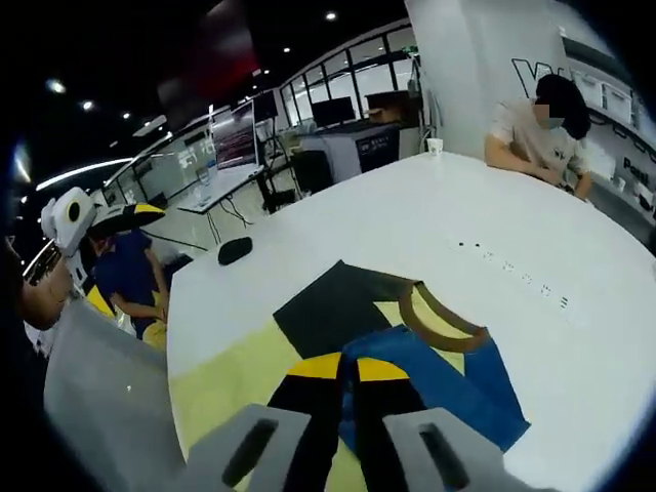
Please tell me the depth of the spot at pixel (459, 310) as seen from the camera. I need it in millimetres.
261
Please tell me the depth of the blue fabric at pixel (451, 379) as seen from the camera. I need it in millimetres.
187
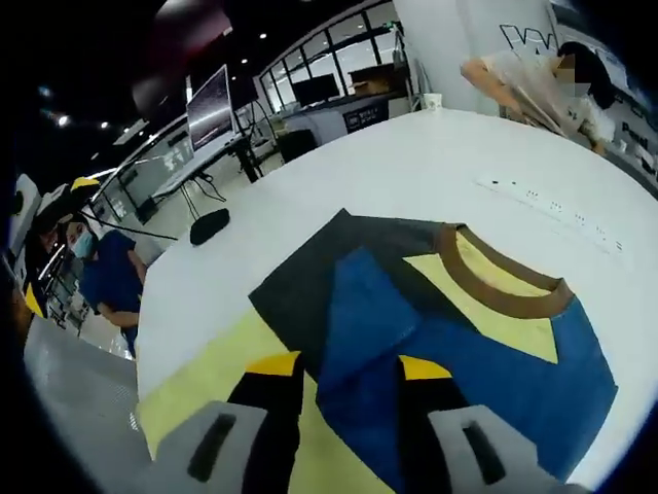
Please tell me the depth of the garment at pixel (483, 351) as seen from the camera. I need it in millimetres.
114
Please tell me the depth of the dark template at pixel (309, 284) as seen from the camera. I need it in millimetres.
200
